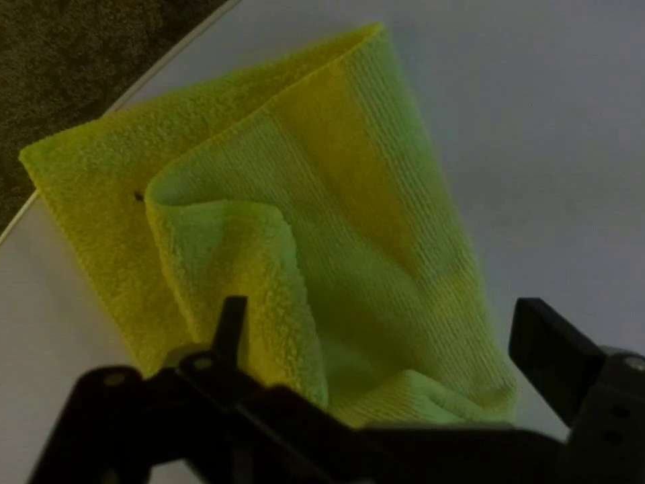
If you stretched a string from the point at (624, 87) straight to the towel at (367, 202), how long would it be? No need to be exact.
approx. 10 cm

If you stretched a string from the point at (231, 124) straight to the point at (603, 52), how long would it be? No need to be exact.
approx. 13 cm

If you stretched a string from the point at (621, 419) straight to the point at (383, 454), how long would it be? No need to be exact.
approx. 5 cm

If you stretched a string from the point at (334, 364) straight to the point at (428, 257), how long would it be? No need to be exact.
approx. 6 cm

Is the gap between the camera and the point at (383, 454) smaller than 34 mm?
no

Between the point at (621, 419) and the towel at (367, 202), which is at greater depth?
the towel at (367, 202)

